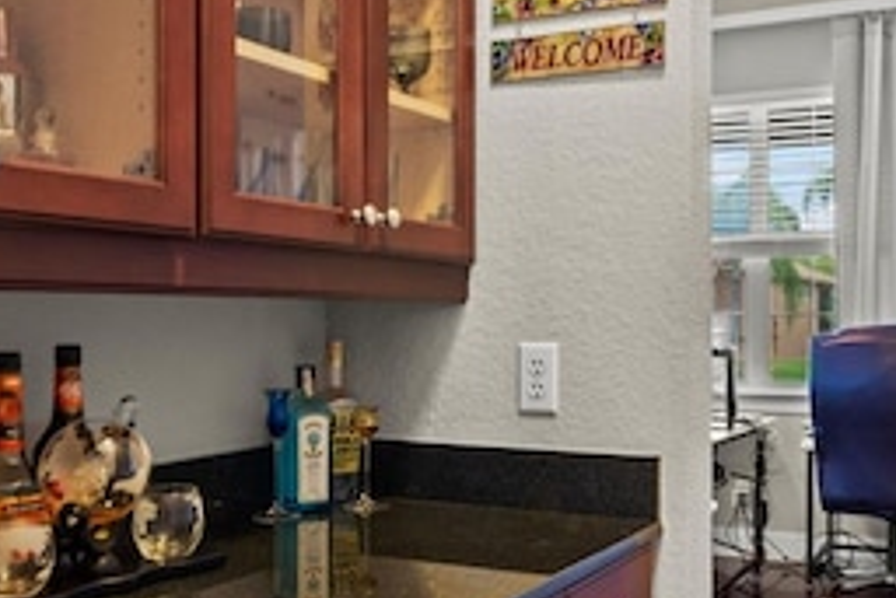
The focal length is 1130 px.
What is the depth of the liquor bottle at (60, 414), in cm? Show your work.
Edges: (64, 343), (36, 470)
Real span ≈ 15.6 cm
Span in the image = √((64 − 36)² + (470 − 343)²) = 130 px
Distance from the camera = focal length × real span ÷ span in the image = 1130 × 15.6 ÷ 130 = 135.6 cm
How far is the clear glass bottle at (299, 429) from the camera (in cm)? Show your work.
Edges: (304, 363), (304, 514)
Real span ≈ 24.3 cm
Span in the image = 514 − 363 = 151 px
Distance from the camera = focal length × real span ÷ span in the image = 1130 × 24.3 ÷ 151 = 181.8 cm
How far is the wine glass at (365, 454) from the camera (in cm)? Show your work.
Edges: (366, 404), (365, 516)
Real span ≈ 19.0 cm
Span in the image = √((366 − 365)² + (516 − 404)²) = 112 px
Distance from the camera = focal length × real span ÷ span in the image = 1130 × 19.0 ÷ 112 = 191.7 cm
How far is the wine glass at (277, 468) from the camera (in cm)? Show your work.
Edges: (280, 387), (271, 524)
Real span ≈ 22.4 cm
Span in the image = √((280 − 271)² + (524 − 387)²) = 137 px
Distance from the camera = focal length × real span ÷ span in the image = 1130 × 22.4 ÷ 137 = 184.8 cm
